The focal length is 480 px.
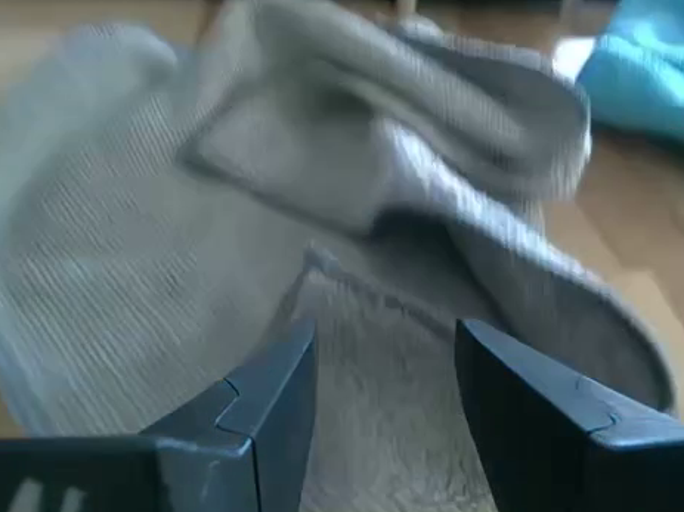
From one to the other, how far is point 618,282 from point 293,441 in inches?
5.62

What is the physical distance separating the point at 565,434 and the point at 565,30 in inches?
12.06

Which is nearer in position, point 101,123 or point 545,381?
point 545,381

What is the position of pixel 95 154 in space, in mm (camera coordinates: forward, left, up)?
(183, 95, 39)

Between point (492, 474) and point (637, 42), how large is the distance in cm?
23.8

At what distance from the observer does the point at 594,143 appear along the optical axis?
0.223 metres

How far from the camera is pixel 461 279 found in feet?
0.522

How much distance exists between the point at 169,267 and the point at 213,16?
0.621 ft

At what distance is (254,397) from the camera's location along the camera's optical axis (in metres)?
0.067

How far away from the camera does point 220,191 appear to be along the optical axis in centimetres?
18.0

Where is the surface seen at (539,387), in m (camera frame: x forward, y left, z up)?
(0.072, -0.030, -0.020)

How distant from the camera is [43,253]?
0.158 metres

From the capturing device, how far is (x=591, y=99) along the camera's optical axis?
0.215 meters

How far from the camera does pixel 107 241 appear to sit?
16.3 cm

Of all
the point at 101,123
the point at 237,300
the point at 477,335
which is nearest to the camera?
the point at 477,335

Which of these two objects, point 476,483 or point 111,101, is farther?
point 111,101

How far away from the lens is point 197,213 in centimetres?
17.3

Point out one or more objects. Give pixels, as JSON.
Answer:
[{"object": "grey cloth", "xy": [309, 254]}]
